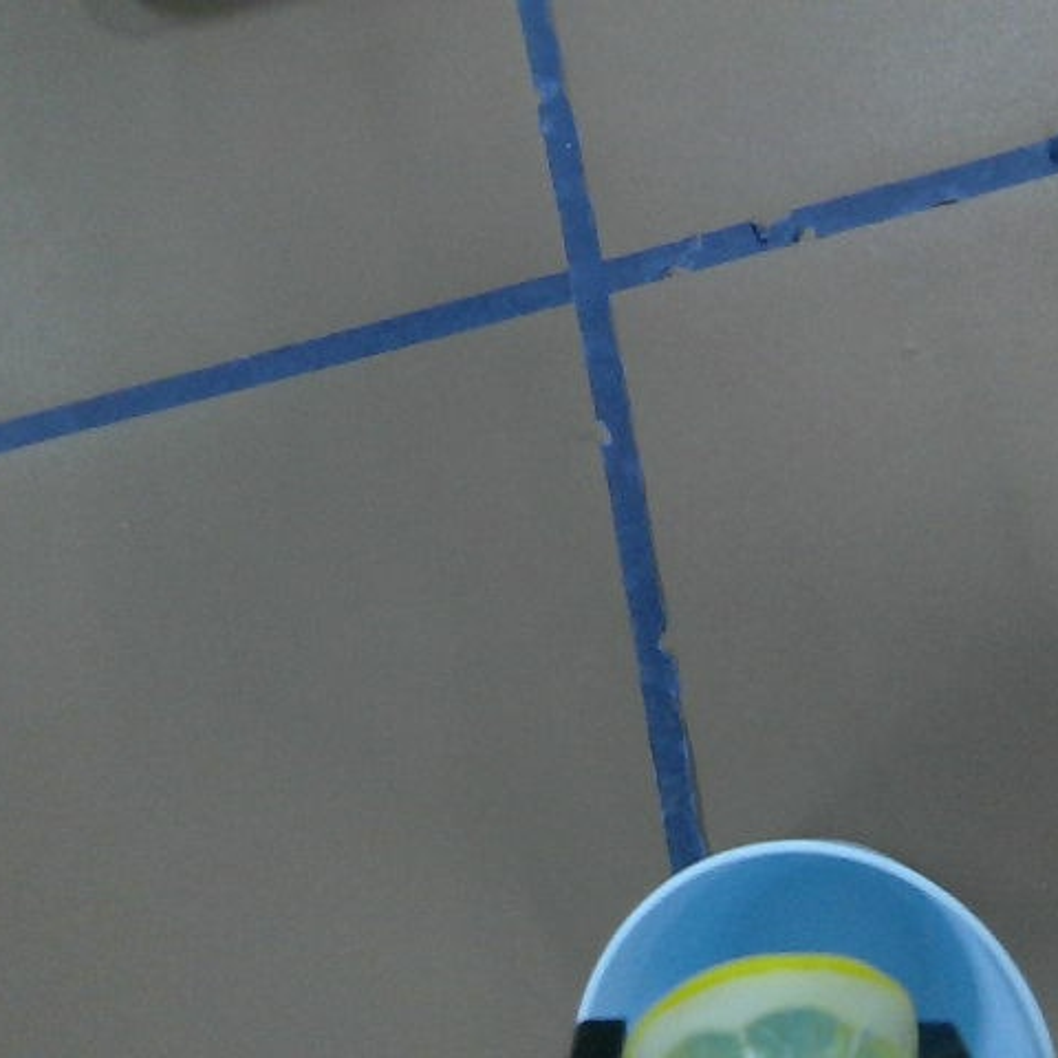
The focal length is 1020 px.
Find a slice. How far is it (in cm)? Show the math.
Location: (763, 1003)
Opposite edges: (655, 1006), (911, 1006)
Size in the image = 911 - 655 = 256 px
Physical size ≈ 4.2 cm
Distance from the camera = focal length · physical size / size in the image = 1020 · 4.2 / 256 = 16.7 cm
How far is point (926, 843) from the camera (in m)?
0.242
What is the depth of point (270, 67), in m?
0.316
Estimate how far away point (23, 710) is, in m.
0.296
